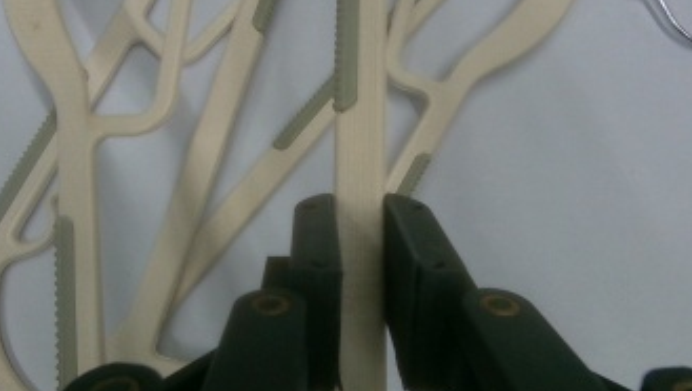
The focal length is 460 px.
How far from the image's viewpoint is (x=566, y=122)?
0.645 feet

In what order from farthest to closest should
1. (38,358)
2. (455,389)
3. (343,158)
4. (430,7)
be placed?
1. (430,7)
2. (38,358)
3. (343,158)
4. (455,389)

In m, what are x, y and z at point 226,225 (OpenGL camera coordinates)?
(-0.045, -0.011, -0.169)

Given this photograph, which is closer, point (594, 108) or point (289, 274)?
point (289, 274)

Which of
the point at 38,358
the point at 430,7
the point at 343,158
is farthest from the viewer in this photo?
the point at 430,7

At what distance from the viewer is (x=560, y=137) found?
0.195 meters

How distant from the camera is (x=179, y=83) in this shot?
171 mm

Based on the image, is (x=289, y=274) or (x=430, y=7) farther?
(x=430, y=7)

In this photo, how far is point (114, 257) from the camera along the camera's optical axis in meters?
0.162

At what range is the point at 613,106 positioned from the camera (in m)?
0.201

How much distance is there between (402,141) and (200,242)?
8.7 cm

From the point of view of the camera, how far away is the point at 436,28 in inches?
7.50

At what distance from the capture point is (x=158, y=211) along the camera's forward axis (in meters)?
0.166

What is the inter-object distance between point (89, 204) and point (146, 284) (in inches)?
1.40

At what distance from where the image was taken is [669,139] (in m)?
0.204

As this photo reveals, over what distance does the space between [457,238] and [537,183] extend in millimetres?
41

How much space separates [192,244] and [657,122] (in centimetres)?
19.9

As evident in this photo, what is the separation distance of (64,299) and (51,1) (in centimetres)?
11.1

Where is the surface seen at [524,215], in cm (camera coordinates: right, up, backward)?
(7.2, -0.8, -19.0)

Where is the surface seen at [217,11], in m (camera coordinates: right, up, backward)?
(-0.050, 0.072, -0.176)

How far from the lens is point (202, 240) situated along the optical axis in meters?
0.167

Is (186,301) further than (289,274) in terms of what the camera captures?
Yes

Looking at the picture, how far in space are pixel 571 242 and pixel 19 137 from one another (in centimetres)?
21.8
